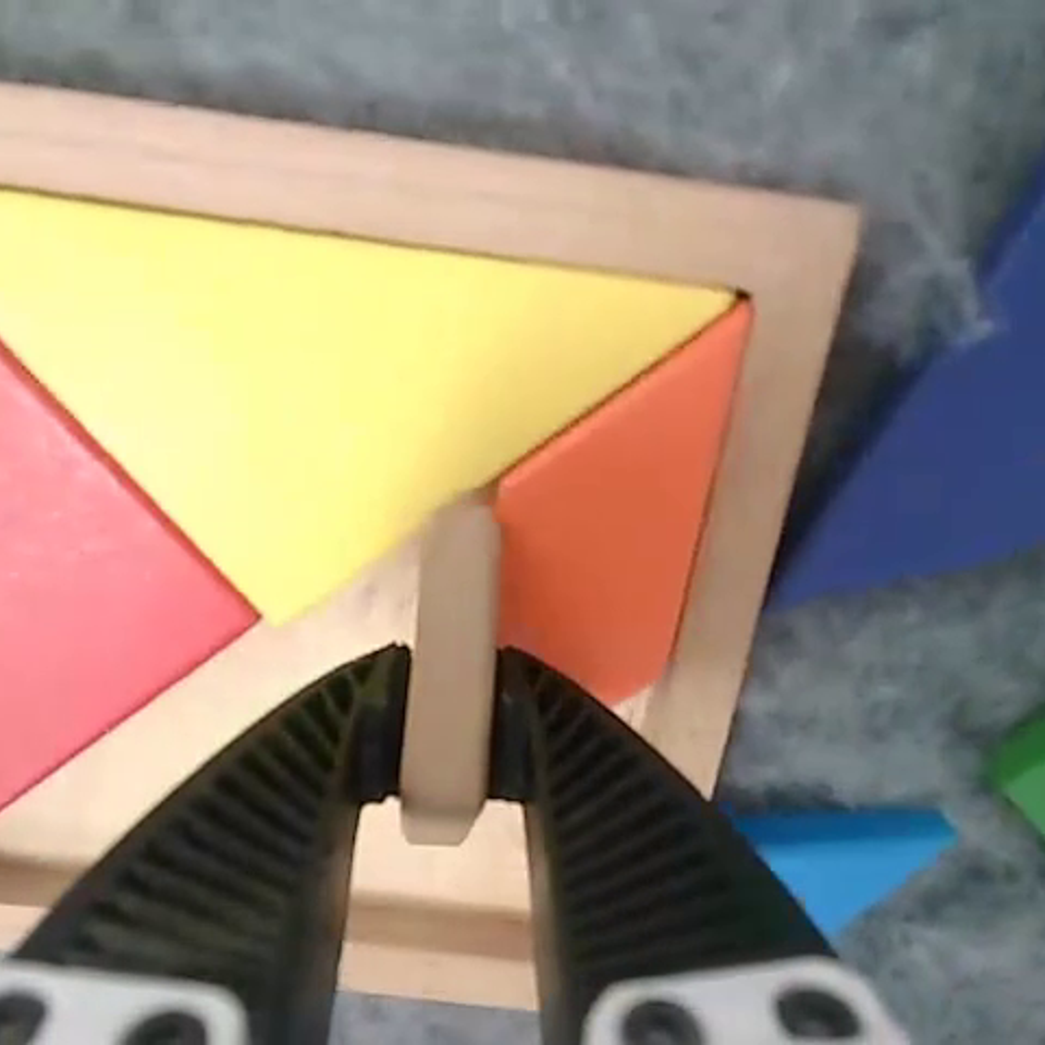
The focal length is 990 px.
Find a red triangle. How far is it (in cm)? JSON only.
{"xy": [11, 521], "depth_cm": 12.6}
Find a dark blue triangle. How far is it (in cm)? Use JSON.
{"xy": [1004, 414], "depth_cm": 11.6}
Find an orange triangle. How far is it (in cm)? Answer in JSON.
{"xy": [612, 547], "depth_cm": 12.4}
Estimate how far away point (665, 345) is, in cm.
11.4
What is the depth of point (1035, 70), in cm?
11.2
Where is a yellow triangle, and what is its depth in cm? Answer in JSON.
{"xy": [297, 369], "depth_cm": 11.7}
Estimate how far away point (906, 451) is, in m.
0.12
